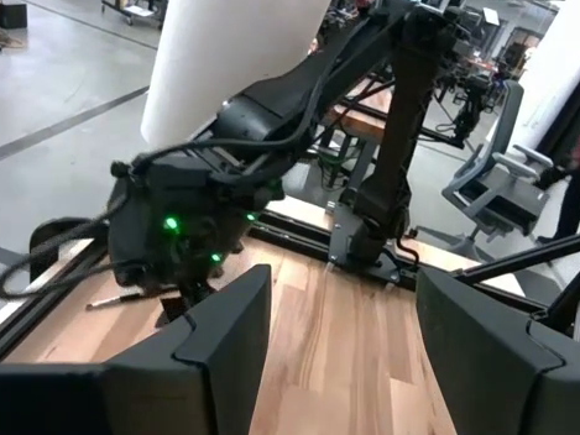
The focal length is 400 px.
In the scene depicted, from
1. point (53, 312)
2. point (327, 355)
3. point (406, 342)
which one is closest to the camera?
point (53, 312)

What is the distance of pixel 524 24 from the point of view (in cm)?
402.9

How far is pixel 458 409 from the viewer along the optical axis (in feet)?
0.265

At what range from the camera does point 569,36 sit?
3655 millimetres

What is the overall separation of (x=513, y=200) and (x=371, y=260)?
172.5 cm

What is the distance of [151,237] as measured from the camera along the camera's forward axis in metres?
0.307

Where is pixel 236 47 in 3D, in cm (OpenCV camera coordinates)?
(-5.2, -16.9, 40.2)

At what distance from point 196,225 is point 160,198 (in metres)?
0.037

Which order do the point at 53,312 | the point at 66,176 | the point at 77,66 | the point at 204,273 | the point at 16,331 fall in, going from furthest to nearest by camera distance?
the point at 77,66 > the point at 66,176 > the point at 53,312 > the point at 16,331 > the point at 204,273

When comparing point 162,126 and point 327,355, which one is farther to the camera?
point 327,355

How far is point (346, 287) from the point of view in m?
0.649

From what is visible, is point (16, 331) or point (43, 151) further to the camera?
point (43, 151)

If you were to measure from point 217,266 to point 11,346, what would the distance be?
0.222m

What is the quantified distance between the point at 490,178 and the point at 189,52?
209.7 centimetres

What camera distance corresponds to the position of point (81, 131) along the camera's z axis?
8.512 feet

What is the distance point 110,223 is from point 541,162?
8.468ft

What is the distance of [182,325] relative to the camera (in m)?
0.073

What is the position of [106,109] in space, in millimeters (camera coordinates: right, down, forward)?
(-1320, -782, 2962)

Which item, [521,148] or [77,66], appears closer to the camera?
[521,148]

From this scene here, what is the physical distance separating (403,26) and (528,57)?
467.7cm

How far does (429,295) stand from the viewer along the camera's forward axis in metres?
0.094

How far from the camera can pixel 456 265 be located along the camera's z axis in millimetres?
802

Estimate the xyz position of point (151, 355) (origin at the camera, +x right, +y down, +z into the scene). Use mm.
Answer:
(-21, 21, 62)
